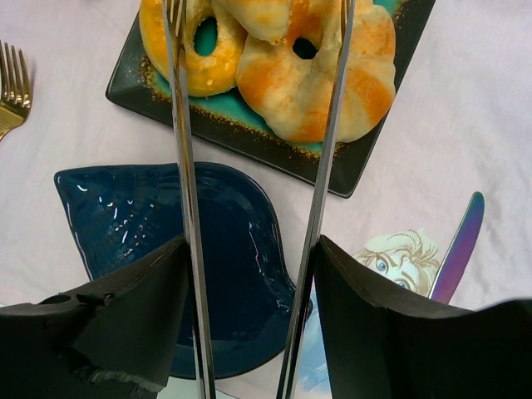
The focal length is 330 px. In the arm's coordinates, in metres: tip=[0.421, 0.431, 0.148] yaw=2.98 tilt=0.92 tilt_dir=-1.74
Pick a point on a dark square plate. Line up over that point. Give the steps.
Dark square plate: pixel (222, 120)
Spot straight below the gripper: (256, 230)
Gap right in the picture ≈ -0.028 m
Gap up in the picture ≈ 0.086 m
Picture right, in the arm's axes = (cos(yaw), sin(yaw)) = (cos(2.98), sin(2.98)) = (-0.987, 0.161)
Picture up, in the arm's axes = (-sin(yaw), cos(yaw)) = (-0.161, -0.987)
Move = gap right × picture right + gap up × picture up = -0.028 × (-0.987, 0.161) + 0.086 × (-0.161, -0.987) = (0.014, -0.089) m
Target = tip + move = (0.421, 0.431) + (0.014, -0.089) = (0.435, 0.342) m
Distance to move = √(0.014² + (-0.089)²) = 0.090 m
Already lined up (within 0.02 m)? 0.090 ≥ 0.02, so no
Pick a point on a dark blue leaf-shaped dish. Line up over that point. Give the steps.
Dark blue leaf-shaped dish: pixel (122, 209)
Spot straight below the gripper: (256, 230)
Gap right in the picture ≈ -0.103 m
Gap up in the picture ≈ 0.015 m
Picture right, in the arm's axes = (cos(yaw), sin(yaw)) = (cos(2.98), sin(2.98)) = (-0.987, 0.161)
Picture up, in the arm's axes = (-sin(yaw), cos(yaw)) = (-0.161, -0.987)
Move = gap right × picture right + gap up × picture up = -0.103 × (-0.987, 0.161) + 0.015 × (-0.161, -0.987) = (0.099, -0.031) m
Target = tip + move = (0.421, 0.431) + (0.099, -0.031) = (0.520, 0.400) m
Distance to move = √(0.099² + (-0.031)²) = 0.104 m
Already lined up (within 0.02 m)? 0.104 ≥ 0.02, so no
